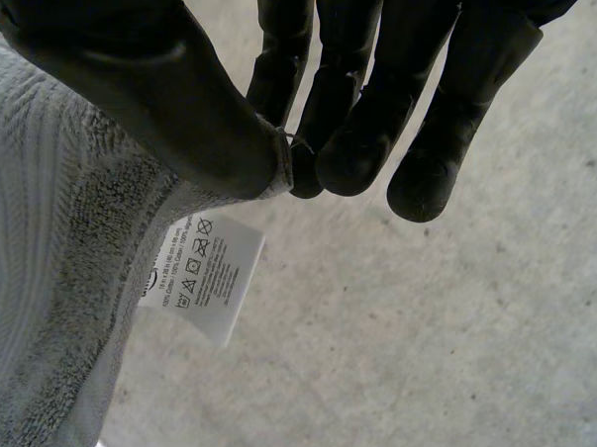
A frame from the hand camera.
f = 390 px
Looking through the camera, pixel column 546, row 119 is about 60.4 cm away.
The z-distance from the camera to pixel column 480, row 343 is 57.1 cm.
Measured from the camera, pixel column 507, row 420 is 55.3 cm away.
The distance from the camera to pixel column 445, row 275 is 59.0 cm.
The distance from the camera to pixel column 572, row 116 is 60.0 cm.
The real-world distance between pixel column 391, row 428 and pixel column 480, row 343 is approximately 18.1 cm.
